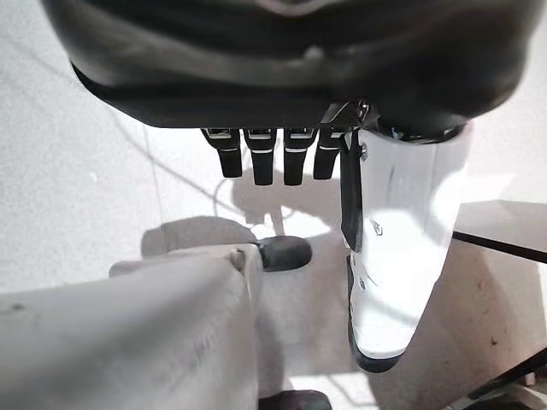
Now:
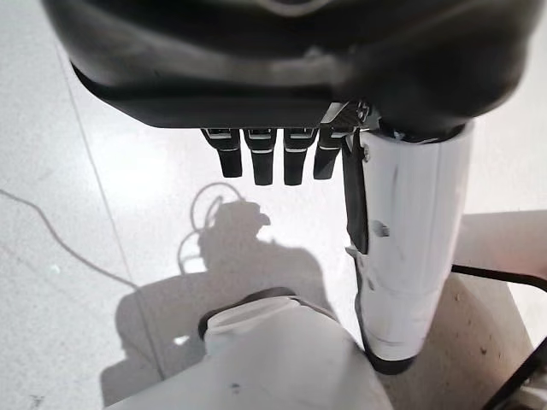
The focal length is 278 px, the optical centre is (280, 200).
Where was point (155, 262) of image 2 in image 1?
[182, 188]
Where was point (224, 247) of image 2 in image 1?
[250, 186]
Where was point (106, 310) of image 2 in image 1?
[134, 223]
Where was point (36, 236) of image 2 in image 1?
[78, 142]
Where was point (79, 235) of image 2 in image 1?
[116, 148]
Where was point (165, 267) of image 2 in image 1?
[191, 194]
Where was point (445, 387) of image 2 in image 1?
[443, 365]
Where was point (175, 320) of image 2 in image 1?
[194, 245]
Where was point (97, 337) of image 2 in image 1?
[123, 245]
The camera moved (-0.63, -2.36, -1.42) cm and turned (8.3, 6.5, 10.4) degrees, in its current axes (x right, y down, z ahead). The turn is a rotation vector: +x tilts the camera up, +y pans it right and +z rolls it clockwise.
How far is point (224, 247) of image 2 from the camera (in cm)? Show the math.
Same point in image 1: (250, 186)
Lens distortion: small
With the camera's turn undone = (250, 186) rotated by (-8.3, -6.5, -10.4) degrees = (219, 235)
Parallax in y = 235 - 247 = -12 px
Pixels from centre = 235 - 200 = 35 px
Depth = (focal length * move down - pixels from centre * move ahead) / parallax = (278 * (-2.36) - 35 * (-1.42)) / (-12) = (-656.08 - (-49.7)) / (-12) = -606.38 / (-12) = 50.5 cm
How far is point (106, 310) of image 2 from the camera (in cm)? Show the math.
Same point in image 1: (134, 223)
Lens distortion: small
With the camera's turn undone = (134, 223) rotated by (-8.3, -6.5, -10.4) degrees = (97, 299)
Parallax in y = 299 - 310 = -11 px
Pixels from centre = 299 - 200 = 99 px
Depth = (focal length * move down - pixels from centre * move ahead) / parallax = (278 * (-2.36) - 99 * (-1.42)) / (-11) = (-656.08 - (-140.58)) / (-11) = -515.5 / (-11) = 46.9 cm
